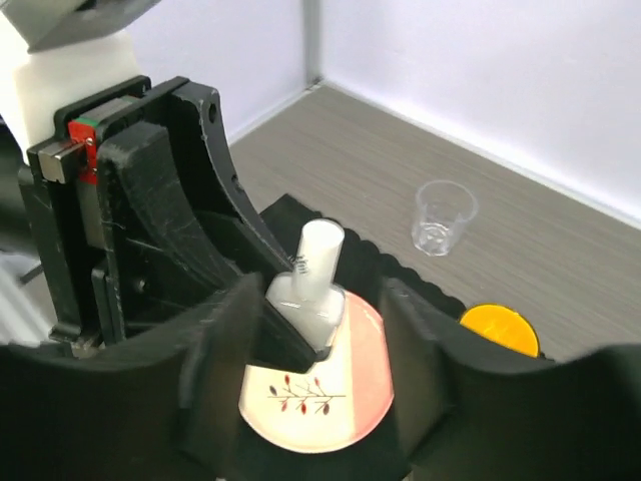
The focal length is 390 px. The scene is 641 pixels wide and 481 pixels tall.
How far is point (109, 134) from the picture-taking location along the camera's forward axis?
111mm

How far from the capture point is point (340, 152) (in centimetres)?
74.3

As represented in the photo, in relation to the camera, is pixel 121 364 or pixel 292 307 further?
pixel 292 307

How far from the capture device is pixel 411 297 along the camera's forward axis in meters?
0.120

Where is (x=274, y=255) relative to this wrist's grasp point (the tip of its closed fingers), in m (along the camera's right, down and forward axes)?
(-0.018, -0.011, 0.026)

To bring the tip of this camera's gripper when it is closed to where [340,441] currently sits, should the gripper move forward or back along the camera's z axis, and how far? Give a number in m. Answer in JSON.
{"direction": "forward", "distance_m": 0.278}

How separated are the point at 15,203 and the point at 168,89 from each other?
0.209 ft

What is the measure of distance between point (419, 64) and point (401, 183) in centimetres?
25.3

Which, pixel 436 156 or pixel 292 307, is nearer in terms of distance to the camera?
pixel 292 307

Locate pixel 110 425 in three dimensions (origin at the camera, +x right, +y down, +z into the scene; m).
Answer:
(-0.030, 0.027, 0.056)

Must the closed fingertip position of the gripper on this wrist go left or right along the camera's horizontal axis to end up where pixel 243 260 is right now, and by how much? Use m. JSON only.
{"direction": "left", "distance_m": 0.032}

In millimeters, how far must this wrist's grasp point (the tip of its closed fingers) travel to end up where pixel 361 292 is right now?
411

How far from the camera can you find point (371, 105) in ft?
2.748

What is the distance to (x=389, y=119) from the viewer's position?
808 millimetres

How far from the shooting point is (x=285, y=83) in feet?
2.869

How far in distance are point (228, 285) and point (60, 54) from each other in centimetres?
8.5

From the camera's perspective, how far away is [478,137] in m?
0.761

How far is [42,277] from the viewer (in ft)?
1.884

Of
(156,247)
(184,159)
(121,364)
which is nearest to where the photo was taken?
(121,364)

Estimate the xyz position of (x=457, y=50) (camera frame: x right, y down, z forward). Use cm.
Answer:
(24.0, -33.6, 69.1)

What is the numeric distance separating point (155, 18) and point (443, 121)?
21.49 inches

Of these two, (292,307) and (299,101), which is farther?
(299,101)

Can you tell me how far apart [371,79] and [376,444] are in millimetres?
714

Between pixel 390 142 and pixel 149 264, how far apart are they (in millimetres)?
685

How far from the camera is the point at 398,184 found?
69.2 cm

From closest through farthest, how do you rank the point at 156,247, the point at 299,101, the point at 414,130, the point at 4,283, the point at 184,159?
1. the point at 156,247
2. the point at 184,159
3. the point at 4,283
4. the point at 414,130
5. the point at 299,101

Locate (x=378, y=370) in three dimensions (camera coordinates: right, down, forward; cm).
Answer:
(6.9, 15.9, 47.8)
